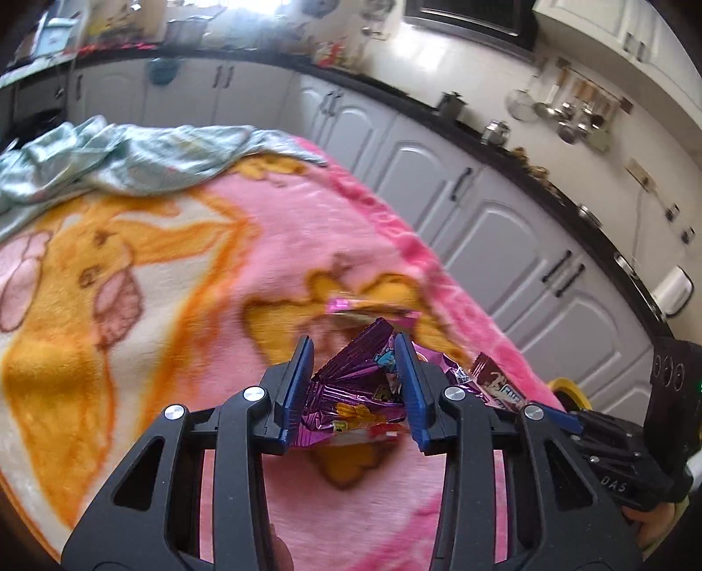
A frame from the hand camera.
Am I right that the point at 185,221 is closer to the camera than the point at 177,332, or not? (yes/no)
No.

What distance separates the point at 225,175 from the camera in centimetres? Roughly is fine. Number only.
34

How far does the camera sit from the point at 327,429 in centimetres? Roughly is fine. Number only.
10

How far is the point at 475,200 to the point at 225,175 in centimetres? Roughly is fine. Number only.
72

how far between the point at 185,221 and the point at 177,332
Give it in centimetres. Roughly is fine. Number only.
14

